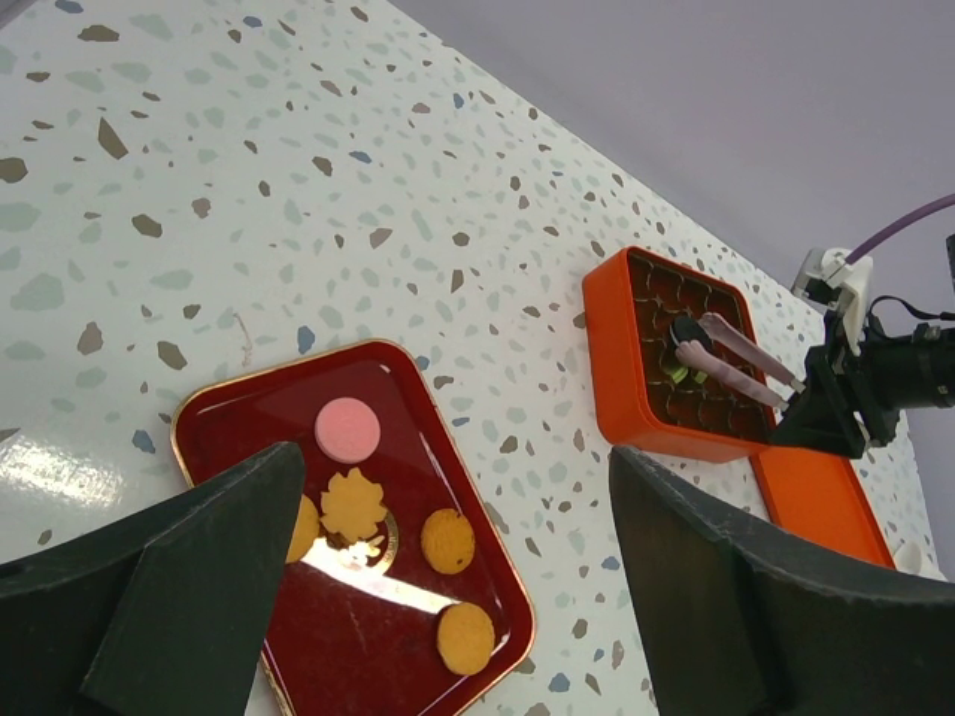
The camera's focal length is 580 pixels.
How far does the camera sit from the yellow flower-shaped cookie near x=352, y=510?
36 cm
How far does the camera sit from the pink embossed cookie near x=346, y=424?
39 cm
How far does the camera sit from the red tray near x=346, y=652?
34 cm
Please work out how wide the yellow flower-shaped cookie near x=352, y=510 is.
4 cm
Let's figure out how wide the pink embossed cookie near x=346, y=424 is.
4 cm
